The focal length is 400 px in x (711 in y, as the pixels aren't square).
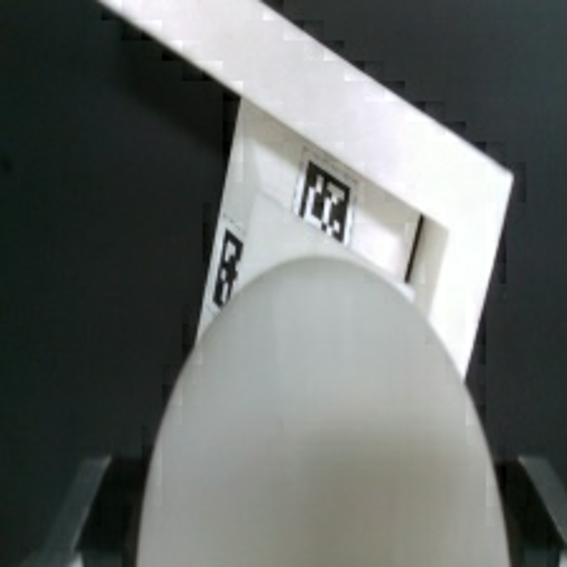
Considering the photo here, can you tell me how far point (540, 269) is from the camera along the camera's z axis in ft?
0.63

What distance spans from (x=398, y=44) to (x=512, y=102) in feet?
0.18

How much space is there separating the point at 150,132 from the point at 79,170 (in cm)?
3.5

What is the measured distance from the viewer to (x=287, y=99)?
154mm

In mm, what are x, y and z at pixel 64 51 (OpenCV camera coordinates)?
(-101, -58, 181)

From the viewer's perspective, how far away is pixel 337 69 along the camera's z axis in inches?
6.02

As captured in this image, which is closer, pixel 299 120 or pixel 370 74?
pixel 299 120

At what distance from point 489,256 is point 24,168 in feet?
0.68

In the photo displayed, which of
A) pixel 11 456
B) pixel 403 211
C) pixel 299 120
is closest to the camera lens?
pixel 299 120

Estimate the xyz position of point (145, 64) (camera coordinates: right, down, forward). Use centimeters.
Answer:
(-6.4, -5.5, 18.2)

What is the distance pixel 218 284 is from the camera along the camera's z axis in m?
0.18

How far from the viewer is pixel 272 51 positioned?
15.2cm

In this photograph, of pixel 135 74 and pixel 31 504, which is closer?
pixel 135 74

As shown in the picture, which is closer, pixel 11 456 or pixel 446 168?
pixel 446 168

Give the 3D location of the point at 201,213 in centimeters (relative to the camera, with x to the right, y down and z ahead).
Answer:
(-4.1, -1.7, 18.9)

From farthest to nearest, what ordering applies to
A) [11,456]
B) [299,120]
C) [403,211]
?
[11,456]
[403,211]
[299,120]

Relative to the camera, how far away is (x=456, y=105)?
0.607ft

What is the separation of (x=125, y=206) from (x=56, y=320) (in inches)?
1.84

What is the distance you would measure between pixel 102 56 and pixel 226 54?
68 mm

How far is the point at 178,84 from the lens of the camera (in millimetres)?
183

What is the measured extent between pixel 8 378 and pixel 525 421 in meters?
0.26

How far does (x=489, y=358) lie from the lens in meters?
0.20

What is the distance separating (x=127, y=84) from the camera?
18.3cm
